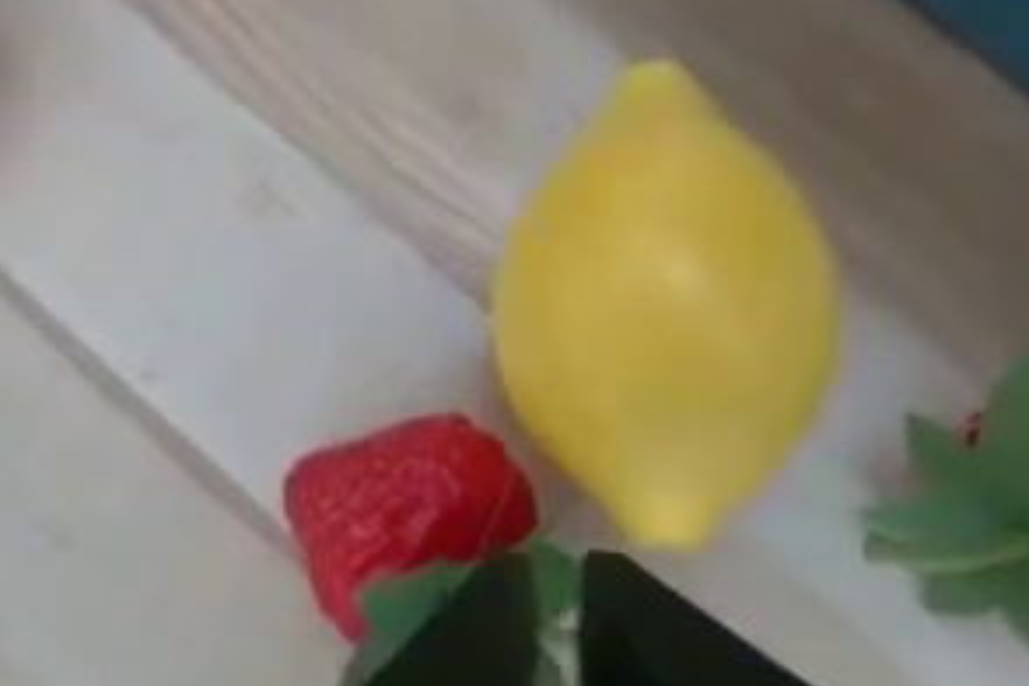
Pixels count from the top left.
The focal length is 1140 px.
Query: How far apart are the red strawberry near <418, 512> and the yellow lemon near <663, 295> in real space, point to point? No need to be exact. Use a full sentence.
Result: Going straight from the red strawberry near <418, 512> to the yellow lemon near <663, 295> covers 42 millimeters.
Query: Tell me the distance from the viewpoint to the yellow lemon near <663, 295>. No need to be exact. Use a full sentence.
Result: Measured from the camera, the yellow lemon near <663, 295> is 129 millimeters away.
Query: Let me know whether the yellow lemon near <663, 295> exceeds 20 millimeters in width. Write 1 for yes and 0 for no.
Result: 1
